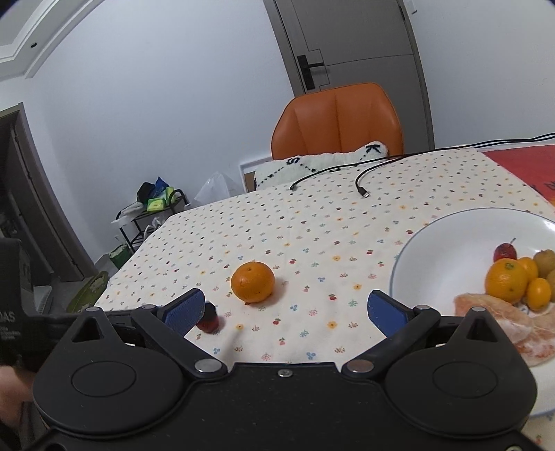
To grasp the orange at (253, 279), the gripper must open about 0.043 metres.
The red fruit at (503, 251) lies at roughly 0.171 metres from the camera.
